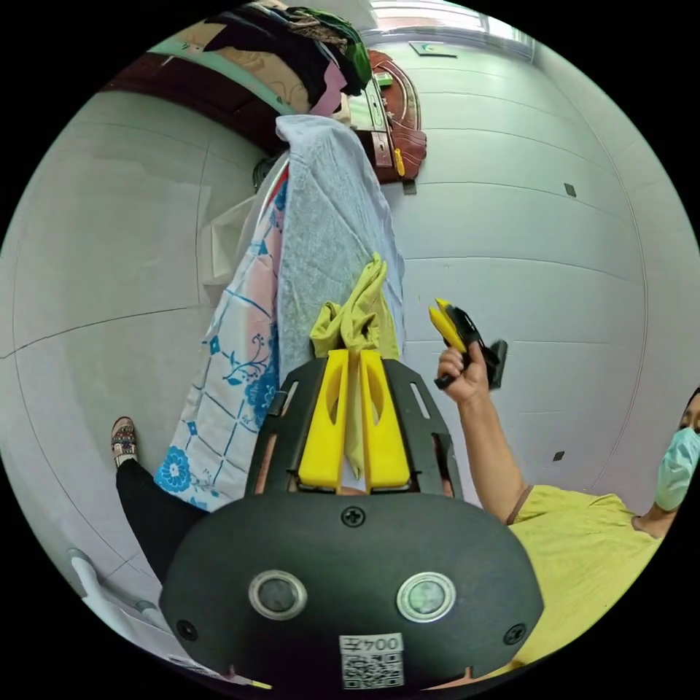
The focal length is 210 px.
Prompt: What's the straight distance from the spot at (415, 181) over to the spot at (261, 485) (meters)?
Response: 1.957

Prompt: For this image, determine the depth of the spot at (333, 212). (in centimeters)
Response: 32.1

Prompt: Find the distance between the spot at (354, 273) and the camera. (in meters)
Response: 0.432

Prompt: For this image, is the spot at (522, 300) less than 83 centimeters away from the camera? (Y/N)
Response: N

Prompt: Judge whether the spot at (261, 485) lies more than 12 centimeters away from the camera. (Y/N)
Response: N

